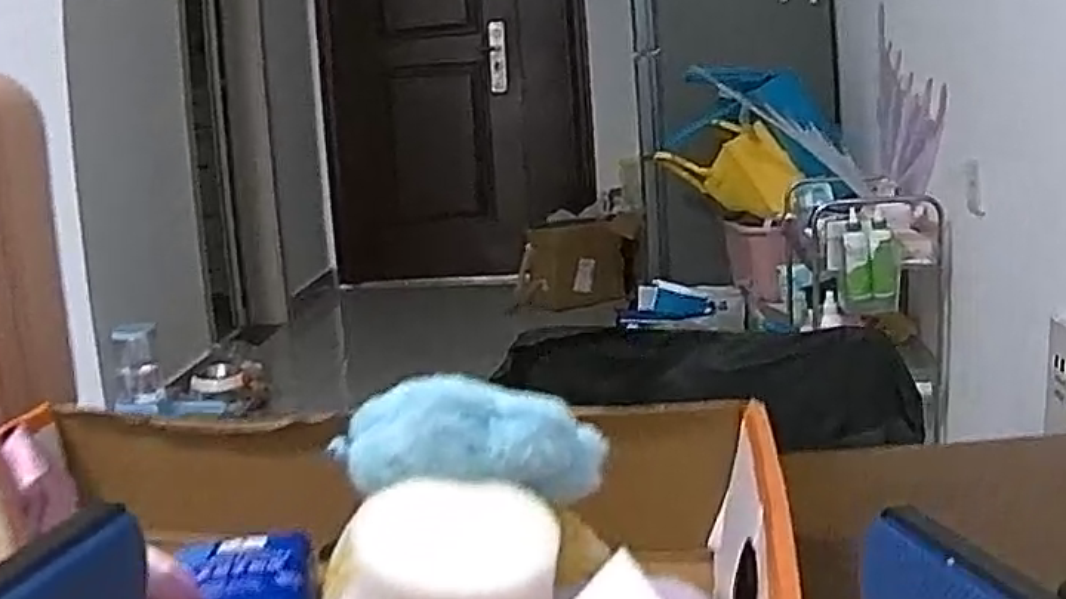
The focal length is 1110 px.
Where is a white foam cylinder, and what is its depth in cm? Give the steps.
Location: (450, 567)
Edge pixels: (353, 573), (552, 586)
Size in pixels = √((552 - 353)² + (586 - 573)²) = 199 px
Real size ≈ 5.6 cm
Depth = focal length × real size / size in pixels = 1110 × 5.6 / 199 = 31.2 cm
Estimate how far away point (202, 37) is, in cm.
373.8
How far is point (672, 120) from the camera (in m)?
2.986
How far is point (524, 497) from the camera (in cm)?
32.8
